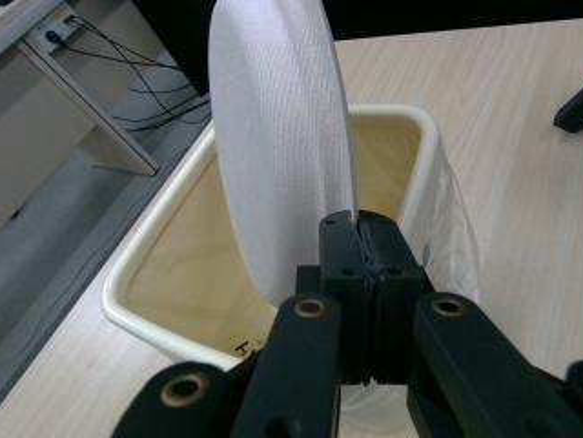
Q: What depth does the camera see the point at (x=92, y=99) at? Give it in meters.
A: The point at (x=92, y=99) sits about 1.557 m away.
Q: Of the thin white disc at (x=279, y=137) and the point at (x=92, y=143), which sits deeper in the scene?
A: I think the point at (x=92, y=143).
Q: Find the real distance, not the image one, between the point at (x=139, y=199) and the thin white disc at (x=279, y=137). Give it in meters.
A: Roughly 1.750 m in a straight line.
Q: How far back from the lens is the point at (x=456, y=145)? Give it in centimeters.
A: The camera is 36.7 cm from the point at (x=456, y=145).
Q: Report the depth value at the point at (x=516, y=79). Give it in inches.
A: Depth: 15.0 in.
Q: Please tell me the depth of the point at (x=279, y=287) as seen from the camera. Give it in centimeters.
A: Depth: 16.6 cm.
